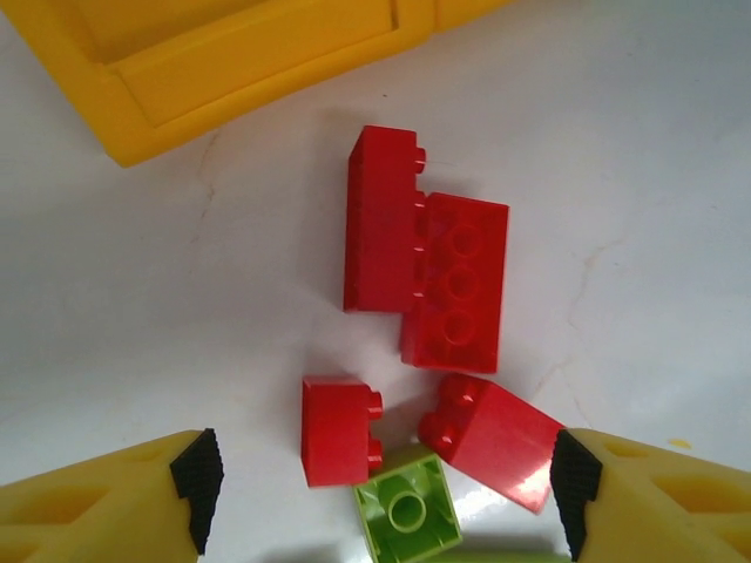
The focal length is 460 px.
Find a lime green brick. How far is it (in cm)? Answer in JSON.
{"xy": [405, 507], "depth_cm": 16.2}
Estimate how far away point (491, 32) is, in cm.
20.7
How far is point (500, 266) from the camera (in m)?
0.173
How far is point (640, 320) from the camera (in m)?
0.210
